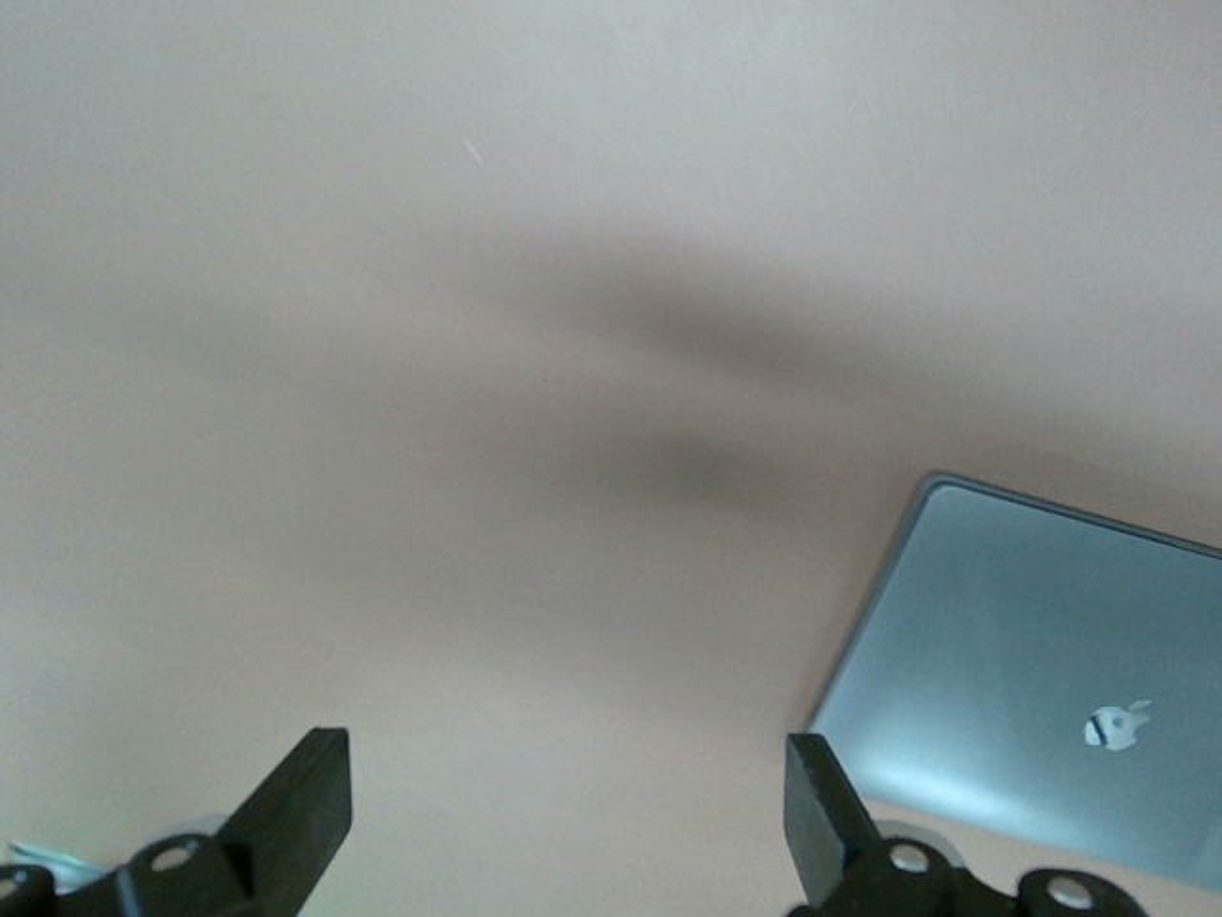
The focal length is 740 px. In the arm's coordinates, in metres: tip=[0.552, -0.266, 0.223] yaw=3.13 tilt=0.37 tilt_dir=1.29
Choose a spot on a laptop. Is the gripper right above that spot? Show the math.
Laptop: pixel (1024, 692)
Spot straight below the gripper: (640, 396)
Error right in the picture: about 0.215 m
Error up in the picture: about -0.171 m
Picture right, in the arm's axes = (cos(yaw), sin(yaw)) = (cos(3.13), sin(3.13)) = (-1.000, 0.012)
Picture up, in the arm's axes = (-sin(yaw), cos(yaw)) = (-0.012, -1.000)
Move = error right * picture right + error up * picture up = 0.215 * (-1.000, 0.012) + (-0.171) * (-0.012, -1.000) = (-0.213, 0.174) m
Target = tip + move = (0.552, -0.266) + (-0.213, 0.174) = (0.339, -0.092) m
Length of the move = sqrt((-0.213)^2 + 0.174^2) = 0.275 m
Lined up (within 0.02 m)? 0.275 >= 0.02, so no
